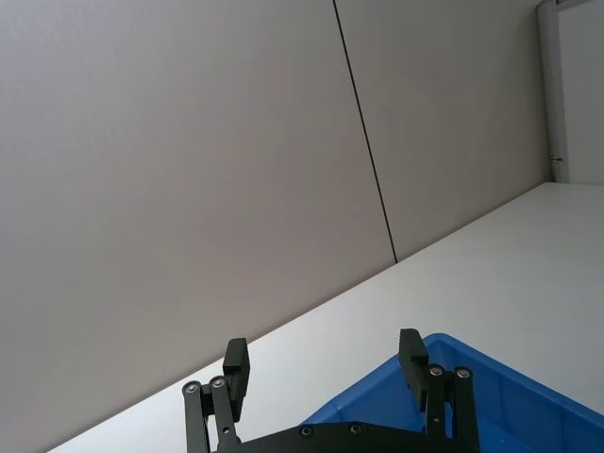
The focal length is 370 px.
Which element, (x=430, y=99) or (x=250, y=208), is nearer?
(x=250, y=208)

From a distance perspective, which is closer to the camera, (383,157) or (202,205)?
(202,205)

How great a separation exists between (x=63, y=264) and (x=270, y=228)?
0.255 m

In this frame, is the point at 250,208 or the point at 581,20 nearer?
the point at 250,208

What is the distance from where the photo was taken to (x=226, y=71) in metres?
0.483

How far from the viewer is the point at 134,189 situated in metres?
0.445

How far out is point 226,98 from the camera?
487mm

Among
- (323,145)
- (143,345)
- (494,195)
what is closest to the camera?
(143,345)

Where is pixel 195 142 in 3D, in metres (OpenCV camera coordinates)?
(-0.138, -0.100, 0.475)

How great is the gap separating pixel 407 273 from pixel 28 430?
542mm

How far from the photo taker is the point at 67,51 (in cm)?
40.5

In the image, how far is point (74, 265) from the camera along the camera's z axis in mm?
426

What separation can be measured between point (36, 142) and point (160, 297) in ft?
0.737

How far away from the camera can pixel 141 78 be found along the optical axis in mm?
441

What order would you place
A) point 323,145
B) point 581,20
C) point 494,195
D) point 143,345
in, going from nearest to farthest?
point 143,345, point 323,145, point 581,20, point 494,195

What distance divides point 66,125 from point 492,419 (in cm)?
51.9

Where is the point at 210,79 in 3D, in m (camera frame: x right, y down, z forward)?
(-0.119, -0.181, 0.476)

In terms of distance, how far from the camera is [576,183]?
0.727 meters

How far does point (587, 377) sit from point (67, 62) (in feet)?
2.033

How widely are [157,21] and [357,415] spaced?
0.474 m

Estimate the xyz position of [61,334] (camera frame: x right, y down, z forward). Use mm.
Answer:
(-282, 132, 429)

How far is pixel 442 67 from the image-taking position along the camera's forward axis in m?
0.626

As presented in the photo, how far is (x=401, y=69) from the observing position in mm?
596
